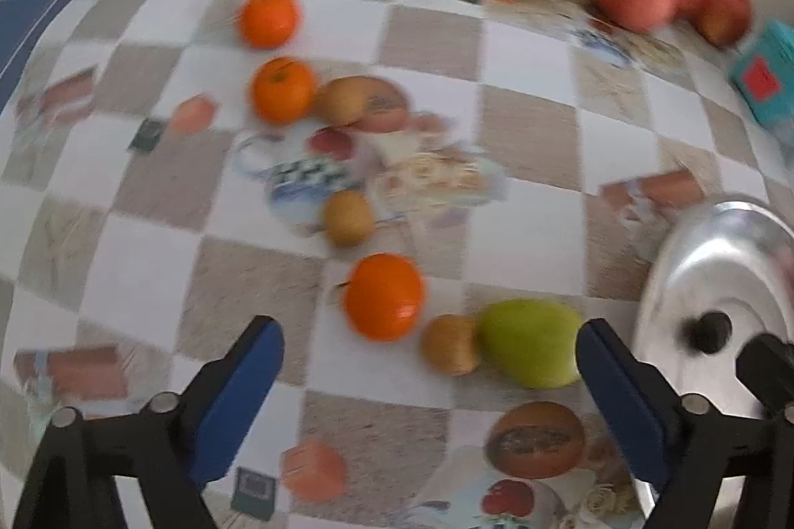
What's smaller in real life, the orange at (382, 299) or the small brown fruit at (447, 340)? small brown fruit
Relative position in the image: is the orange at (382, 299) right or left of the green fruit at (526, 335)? left
